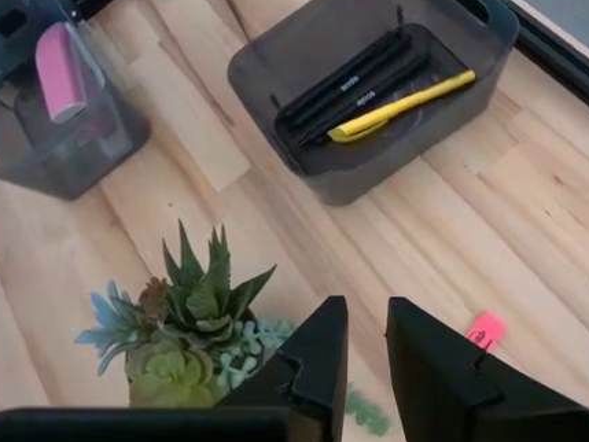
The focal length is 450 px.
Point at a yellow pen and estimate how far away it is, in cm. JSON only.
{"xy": [354, 129], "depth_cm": 39.6}
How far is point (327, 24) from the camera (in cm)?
45.3
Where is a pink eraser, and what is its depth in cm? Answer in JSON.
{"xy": [55, 55], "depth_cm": 41.9}
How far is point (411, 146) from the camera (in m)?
0.366
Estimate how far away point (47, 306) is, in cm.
42.6
